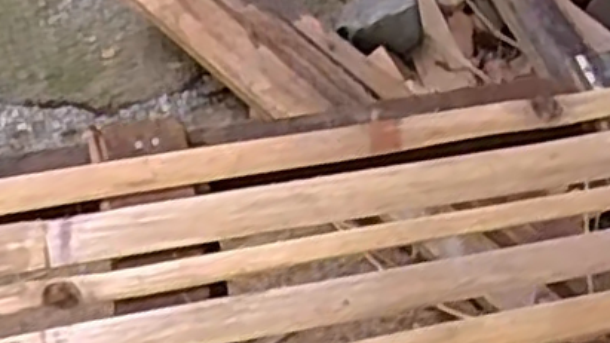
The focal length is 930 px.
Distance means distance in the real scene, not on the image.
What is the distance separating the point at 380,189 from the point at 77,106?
662 mm

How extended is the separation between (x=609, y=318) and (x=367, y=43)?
2.132 ft

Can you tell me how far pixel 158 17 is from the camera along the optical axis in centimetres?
113.7

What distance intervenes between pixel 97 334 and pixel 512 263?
244 mm

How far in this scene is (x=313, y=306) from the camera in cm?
54.8

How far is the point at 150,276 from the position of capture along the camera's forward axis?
558mm

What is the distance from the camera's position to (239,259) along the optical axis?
56.9 cm

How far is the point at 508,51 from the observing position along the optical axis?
1.123 m

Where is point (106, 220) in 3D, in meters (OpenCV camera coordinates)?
(-0.123, 0.030, 0.590)

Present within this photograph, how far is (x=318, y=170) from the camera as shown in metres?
0.618

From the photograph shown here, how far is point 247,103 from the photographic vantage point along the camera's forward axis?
1081 millimetres

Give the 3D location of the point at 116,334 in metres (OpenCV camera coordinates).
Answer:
(-0.106, 0.092, 0.540)

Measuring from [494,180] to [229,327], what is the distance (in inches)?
7.80

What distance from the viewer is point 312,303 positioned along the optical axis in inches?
21.62

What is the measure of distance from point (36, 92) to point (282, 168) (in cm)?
66.1

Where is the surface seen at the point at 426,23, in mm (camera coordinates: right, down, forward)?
(156, -190, 1183)

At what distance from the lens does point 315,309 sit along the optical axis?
1.799 ft

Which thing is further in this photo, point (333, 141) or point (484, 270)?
point (333, 141)

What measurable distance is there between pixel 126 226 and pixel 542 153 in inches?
10.66
